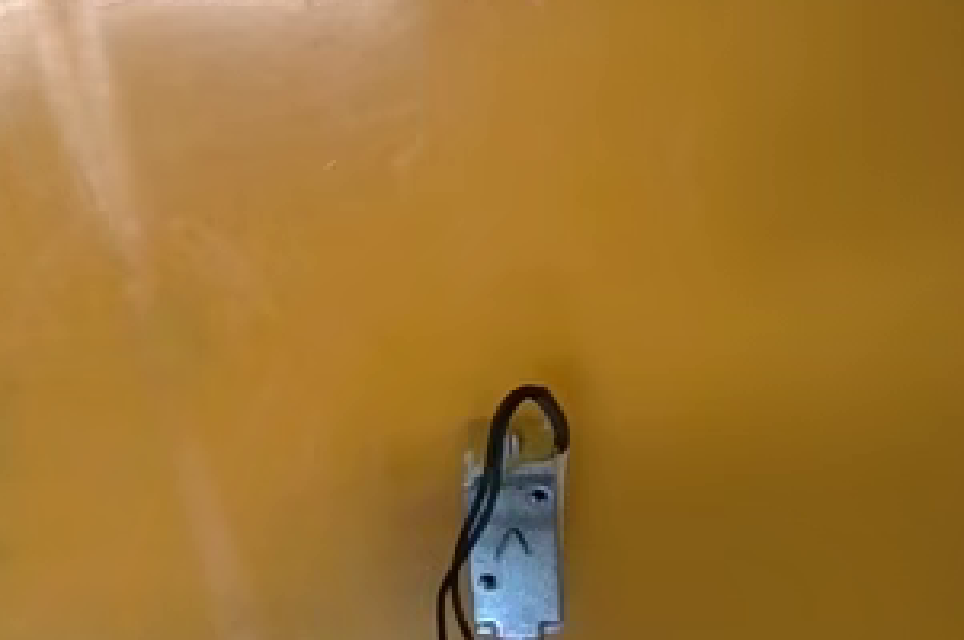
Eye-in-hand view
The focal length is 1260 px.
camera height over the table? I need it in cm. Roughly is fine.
14
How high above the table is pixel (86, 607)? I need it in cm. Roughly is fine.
0
